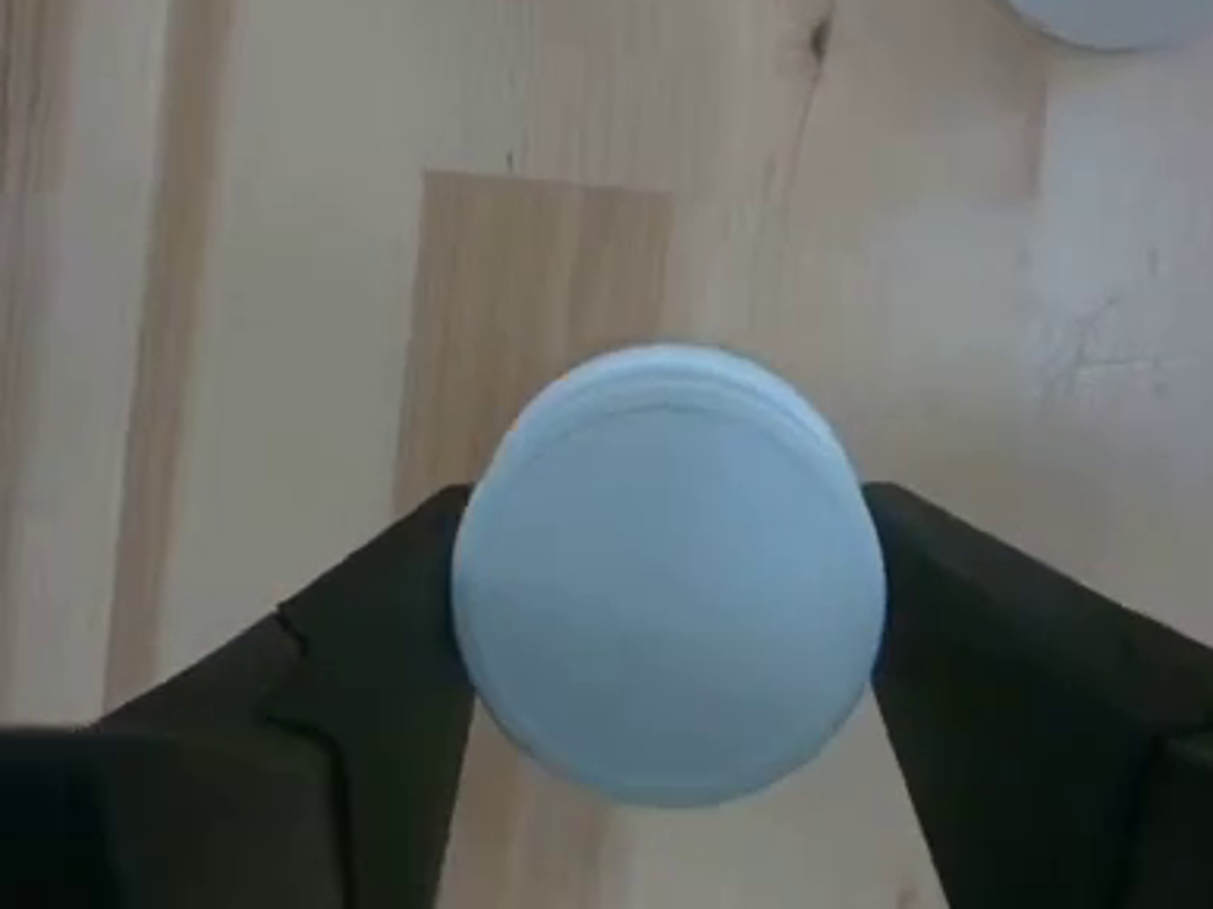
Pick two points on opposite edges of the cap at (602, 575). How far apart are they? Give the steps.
Real span ≈ 3.6 cm
Edge pixels: (450, 575), (884, 575)
Span in pixels = 884 - 450 = 434 px
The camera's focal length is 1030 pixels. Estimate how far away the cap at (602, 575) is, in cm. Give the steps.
Depth = focal length · real span / span in pixels = 1030 · 3.6 / 434 = 8.5 cm
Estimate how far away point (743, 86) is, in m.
0.15
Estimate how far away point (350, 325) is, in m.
0.16
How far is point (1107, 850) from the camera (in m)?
0.06
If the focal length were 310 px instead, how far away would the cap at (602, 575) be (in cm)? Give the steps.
Depth = focal length · real span / span in pixels = 310 · 3.6 / 434 = 2.6 cm
